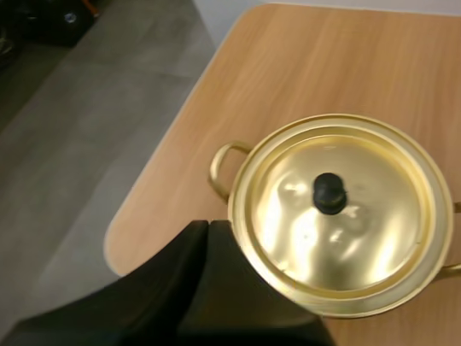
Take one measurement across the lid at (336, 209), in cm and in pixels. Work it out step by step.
Physical size ≈ 16.8 cm
Endpoints: (306, 117), (372, 314)
Size in pixels = √((372 − 306)² + (314 − 117)²) = 208 px
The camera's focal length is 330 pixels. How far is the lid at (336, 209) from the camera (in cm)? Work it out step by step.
Distance = focal length × physical size ÷ size in pixels = 330 × 16.8 ÷ 208 = 26.7 cm
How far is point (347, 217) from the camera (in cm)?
25.1
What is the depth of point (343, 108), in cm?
39.4
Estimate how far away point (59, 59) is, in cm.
199.4
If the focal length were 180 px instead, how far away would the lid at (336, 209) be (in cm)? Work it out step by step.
Distance = focal length × physical size ÷ size in pixels = 180 × 16.8 ÷ 208 = 14.5 cm
